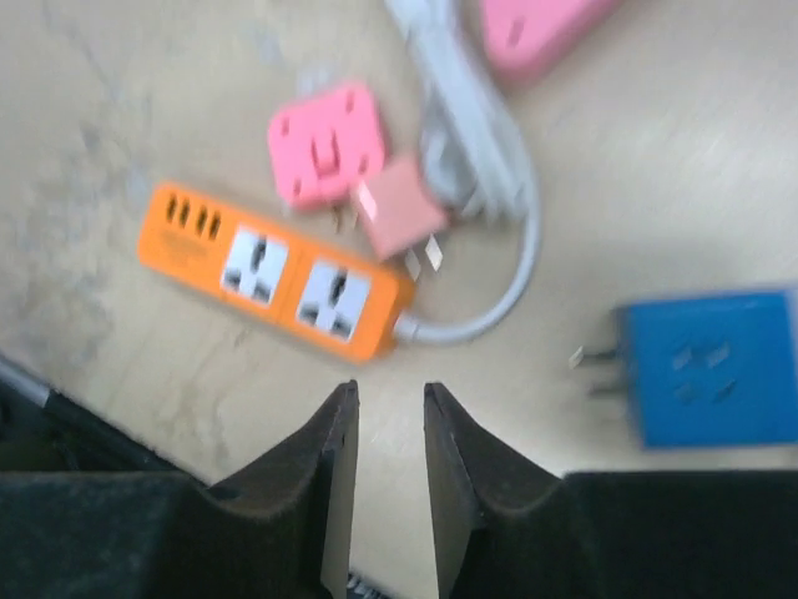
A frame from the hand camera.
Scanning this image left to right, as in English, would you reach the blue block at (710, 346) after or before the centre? after
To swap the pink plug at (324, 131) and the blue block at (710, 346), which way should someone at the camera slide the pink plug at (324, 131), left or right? right
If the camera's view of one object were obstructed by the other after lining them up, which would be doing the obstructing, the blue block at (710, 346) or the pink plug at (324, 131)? the blue block
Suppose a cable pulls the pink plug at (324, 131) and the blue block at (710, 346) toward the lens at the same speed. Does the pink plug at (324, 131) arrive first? no
